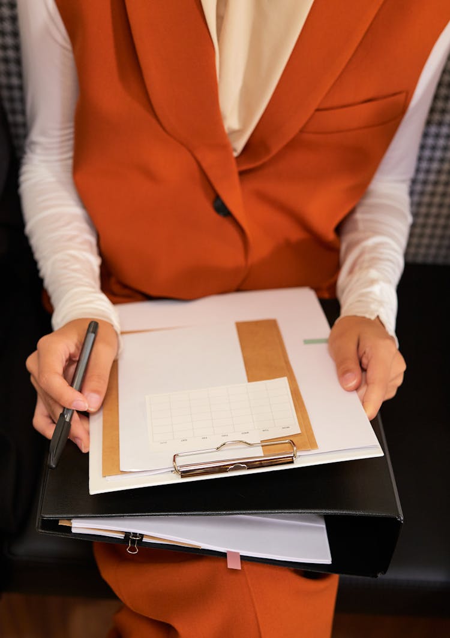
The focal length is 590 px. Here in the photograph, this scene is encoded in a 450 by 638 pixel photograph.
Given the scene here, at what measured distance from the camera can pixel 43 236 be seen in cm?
87

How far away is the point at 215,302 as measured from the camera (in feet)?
2.92

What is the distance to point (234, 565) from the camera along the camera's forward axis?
2.22 feet

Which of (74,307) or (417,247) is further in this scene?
(417,247)

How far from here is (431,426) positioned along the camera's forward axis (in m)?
0.87

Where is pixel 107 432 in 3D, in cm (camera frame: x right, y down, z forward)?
(-13, 13, 64)

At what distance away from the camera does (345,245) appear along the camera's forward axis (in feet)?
3.12

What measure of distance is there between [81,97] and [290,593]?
2.28ft

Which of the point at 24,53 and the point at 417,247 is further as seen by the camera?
the point at 417,247

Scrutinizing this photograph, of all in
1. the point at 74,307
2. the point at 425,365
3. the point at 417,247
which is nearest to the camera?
the point at 74,307

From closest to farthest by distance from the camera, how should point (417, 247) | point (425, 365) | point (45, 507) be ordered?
1. point (45, 507)
2. point (425, 365)
3. point (417, 247)

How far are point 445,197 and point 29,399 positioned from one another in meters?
0.82

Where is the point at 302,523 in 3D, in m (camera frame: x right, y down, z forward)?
(0.09, 0.24, 0.70)

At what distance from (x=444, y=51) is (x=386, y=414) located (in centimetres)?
53

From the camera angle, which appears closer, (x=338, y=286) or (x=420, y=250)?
(x=338, y=286)

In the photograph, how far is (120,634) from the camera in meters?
0.84

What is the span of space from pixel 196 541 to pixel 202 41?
603mm

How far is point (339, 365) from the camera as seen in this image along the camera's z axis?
2.34ft

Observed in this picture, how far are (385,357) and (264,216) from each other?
299 millimetres

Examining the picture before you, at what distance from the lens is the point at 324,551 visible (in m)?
0.68

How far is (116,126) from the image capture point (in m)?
0.79

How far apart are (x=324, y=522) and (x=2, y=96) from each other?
2.79ft

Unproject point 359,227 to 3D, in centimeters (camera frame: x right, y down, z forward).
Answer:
(22, -15, 94)
